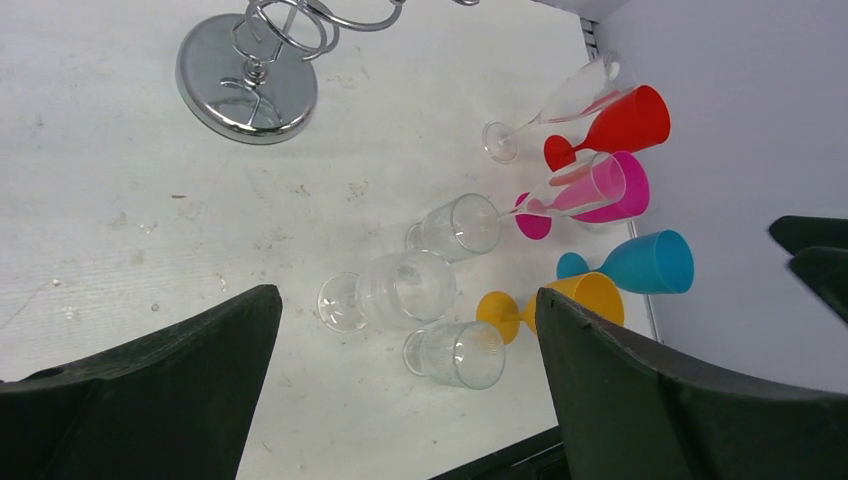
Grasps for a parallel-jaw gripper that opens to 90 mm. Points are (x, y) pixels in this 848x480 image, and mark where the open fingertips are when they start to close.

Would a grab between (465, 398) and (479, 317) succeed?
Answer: Yes

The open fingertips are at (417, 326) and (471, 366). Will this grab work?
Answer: No

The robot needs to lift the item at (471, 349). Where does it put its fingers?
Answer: [[462, 397], [464, 311]]

